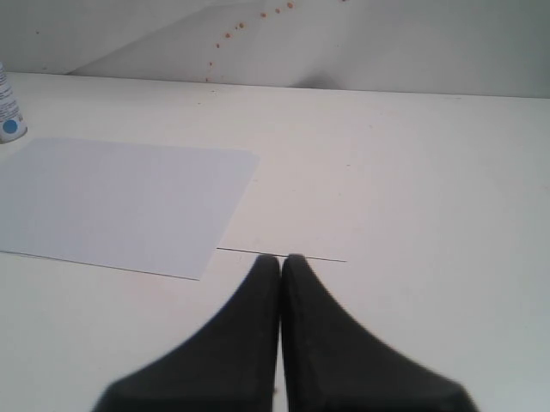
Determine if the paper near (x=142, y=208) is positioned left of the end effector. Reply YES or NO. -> YES
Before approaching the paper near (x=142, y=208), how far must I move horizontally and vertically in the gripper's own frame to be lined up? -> left by 13.3 cm, then down by 9.7 cm
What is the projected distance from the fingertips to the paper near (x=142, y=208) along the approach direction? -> roughly 30.0 cm
